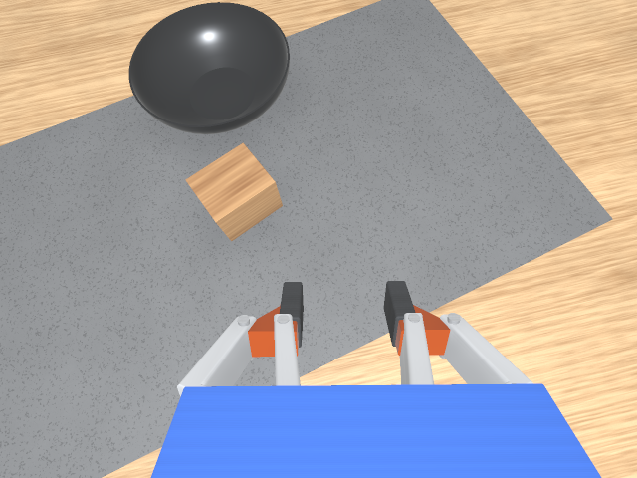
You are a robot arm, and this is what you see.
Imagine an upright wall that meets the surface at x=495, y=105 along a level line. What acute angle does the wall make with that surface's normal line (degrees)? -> 0
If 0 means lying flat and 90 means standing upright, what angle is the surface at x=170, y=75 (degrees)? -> 35
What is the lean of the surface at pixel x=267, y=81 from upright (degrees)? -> 58
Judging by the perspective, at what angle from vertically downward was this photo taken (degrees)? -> 20
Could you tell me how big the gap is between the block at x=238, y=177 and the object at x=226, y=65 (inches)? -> 1
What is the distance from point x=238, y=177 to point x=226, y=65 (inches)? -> 6
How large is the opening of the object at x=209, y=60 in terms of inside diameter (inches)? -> 5
